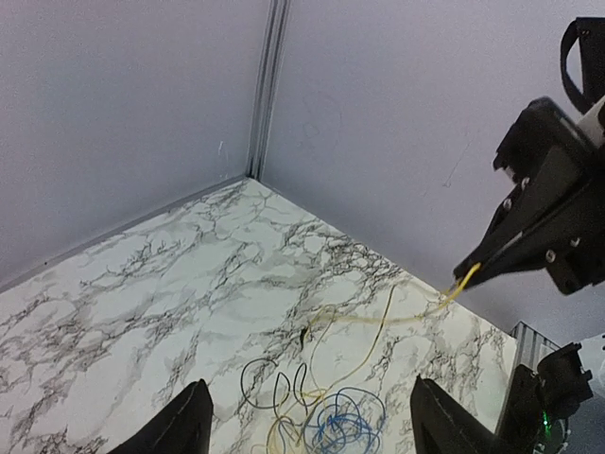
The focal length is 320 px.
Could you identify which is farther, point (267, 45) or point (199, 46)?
point (267, 45)

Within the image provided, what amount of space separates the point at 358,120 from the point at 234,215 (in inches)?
12.35

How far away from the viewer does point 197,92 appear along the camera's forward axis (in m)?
0.556

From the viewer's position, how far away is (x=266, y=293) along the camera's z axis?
497 mm

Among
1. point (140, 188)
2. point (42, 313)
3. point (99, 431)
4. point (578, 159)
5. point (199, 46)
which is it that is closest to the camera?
point (578, 159)

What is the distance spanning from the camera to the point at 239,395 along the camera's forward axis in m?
0.355

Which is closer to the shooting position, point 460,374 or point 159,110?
point 460,374

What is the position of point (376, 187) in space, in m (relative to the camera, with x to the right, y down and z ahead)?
(0.140, -0.093, 0.638)

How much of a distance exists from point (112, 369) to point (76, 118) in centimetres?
37.6

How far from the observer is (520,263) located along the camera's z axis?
0.378ft

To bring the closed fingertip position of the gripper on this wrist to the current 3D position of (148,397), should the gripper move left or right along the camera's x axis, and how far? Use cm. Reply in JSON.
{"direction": "left", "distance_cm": 19.6}

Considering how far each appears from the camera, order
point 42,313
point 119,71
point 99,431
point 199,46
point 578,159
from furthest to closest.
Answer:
point 199,46
point 119,71
point 42,313
point 99,431
point 578,159

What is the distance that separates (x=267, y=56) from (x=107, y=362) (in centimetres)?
65.8

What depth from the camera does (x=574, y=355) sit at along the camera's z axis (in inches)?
11.68

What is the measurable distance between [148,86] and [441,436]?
0.592 meters

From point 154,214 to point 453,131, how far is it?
23.16 inches

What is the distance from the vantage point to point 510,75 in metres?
0.397

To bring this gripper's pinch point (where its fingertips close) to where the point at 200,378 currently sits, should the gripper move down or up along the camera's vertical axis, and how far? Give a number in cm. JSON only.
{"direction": "down", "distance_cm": 13.1}

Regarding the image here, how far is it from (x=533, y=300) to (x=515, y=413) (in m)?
0.245

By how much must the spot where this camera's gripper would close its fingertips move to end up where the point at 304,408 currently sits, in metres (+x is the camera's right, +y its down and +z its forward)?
(-0.005, 0.164, 0.265)

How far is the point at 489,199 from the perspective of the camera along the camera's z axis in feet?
1.658

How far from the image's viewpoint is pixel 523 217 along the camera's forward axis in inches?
4.58

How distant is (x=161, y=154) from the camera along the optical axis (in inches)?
22.31

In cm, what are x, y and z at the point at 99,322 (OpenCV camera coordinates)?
(-30.2, 12.8, 38.3)

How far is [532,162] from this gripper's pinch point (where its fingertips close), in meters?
0.154

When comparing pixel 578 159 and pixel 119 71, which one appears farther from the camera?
pixel 119 71

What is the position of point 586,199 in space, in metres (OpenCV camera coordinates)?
(0.125, -0.015, 0.105)
